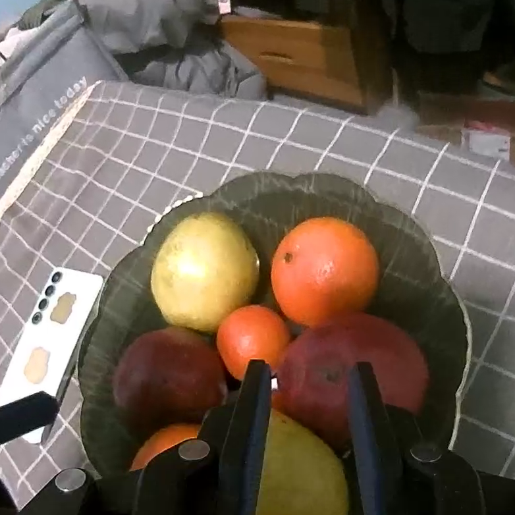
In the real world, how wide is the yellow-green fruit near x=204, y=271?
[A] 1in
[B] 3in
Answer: B
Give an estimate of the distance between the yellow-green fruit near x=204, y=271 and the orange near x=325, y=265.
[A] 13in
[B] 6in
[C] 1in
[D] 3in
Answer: D
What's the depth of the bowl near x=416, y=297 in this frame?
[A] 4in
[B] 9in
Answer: B
